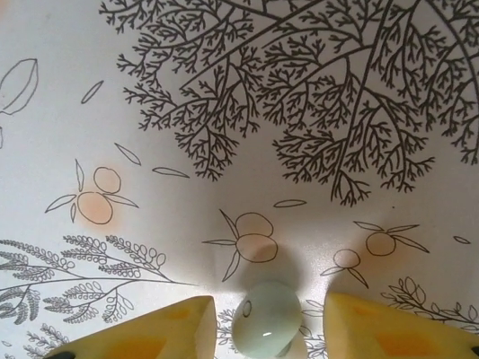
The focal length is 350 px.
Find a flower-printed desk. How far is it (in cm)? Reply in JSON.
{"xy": [273, 97], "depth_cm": 7.4}
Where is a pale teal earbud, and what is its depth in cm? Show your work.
Position in the image: (266, 320)
Opposite edges: (232, 333), (301, 323)
Size in the image = sqrt((301 - 232)^2 + (333 - 323)^2) = 70 px
Real size: about 1.7 cm
Distance = focal length * real size / size in the image = 350 * 1.7 / 70 = 8.5 cm
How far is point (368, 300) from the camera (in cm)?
8.8
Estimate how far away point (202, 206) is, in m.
0.090
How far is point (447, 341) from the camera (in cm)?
6.5
